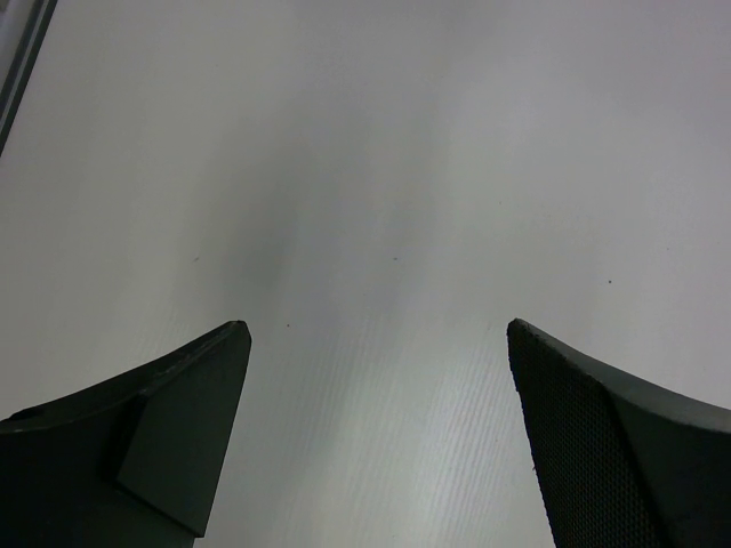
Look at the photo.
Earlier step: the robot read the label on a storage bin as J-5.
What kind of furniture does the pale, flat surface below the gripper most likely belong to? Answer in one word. Table
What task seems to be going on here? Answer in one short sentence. No clear task is visible, as the open gripper is just above an empty surface.
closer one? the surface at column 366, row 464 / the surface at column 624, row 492 The surface at column 624, row 492
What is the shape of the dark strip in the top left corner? Long, straight and narrow
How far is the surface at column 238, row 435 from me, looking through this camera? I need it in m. About 0.297 m
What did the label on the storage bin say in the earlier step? J-5
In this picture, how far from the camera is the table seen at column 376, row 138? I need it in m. About 0.324 m
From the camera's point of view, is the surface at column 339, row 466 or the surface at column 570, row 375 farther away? The surface at column 339, row 466
